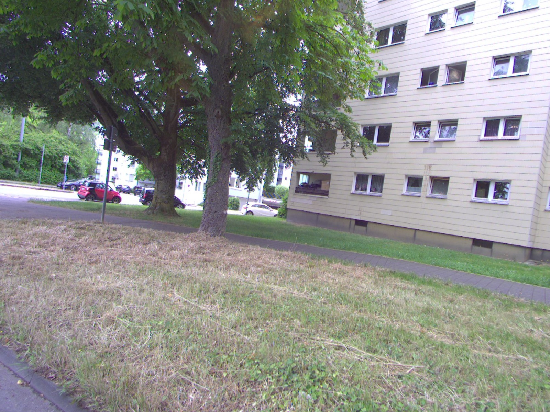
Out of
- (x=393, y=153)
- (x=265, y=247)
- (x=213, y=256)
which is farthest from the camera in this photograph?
(x=393, y=153)

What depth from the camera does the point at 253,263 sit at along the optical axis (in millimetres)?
6096

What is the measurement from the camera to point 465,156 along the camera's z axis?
593 inches

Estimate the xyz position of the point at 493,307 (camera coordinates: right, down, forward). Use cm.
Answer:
(341, 153, 509)

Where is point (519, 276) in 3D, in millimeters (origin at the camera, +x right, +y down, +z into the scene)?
(6595, 1825, 8758)

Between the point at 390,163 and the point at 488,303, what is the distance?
13.1m

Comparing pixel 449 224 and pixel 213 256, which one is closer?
pixel 213 256

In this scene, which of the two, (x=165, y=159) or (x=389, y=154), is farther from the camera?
(x=389, y=154)

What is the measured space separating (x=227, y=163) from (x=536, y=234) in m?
14.0

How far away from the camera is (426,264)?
972 centimetres

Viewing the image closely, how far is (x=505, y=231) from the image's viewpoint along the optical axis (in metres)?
13.7

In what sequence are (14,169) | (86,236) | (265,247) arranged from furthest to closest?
(14,169) → (265,247) → (86,236)

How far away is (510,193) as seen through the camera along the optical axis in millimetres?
13795

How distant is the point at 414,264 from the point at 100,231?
8.33 m

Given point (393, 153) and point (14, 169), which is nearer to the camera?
point (393, 153)

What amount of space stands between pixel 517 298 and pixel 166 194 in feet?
45.0

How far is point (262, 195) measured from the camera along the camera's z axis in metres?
54.5

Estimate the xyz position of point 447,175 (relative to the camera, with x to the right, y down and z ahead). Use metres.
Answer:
(8.11, -1.38, 15.55)

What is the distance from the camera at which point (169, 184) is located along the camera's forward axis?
15.9 m

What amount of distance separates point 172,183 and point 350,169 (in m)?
9.77

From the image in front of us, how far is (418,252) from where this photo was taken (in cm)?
1284

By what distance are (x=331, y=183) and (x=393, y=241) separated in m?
5.71

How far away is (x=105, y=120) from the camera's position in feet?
46.6
